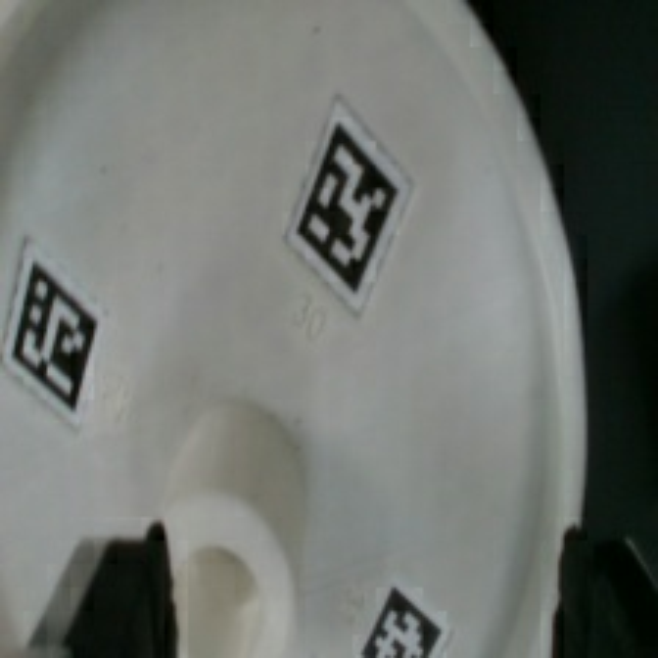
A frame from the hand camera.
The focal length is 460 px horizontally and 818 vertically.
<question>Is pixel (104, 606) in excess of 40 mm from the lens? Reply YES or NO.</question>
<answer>YES.</answer>
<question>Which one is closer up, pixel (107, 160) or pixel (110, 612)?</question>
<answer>Pixel (110, 612).</answer>
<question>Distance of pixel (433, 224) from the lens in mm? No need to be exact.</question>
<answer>126 mm.</answer>
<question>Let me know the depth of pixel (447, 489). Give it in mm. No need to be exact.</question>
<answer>145 mm.</answer>
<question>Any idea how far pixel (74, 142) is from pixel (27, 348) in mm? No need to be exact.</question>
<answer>40 mm.</answer>
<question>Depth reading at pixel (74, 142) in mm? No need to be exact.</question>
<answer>124 mm.</answer>
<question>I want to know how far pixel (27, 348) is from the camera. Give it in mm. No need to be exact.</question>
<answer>138 mm.</answer>
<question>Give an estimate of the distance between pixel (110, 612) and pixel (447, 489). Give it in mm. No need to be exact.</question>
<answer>102 mm.</answer>
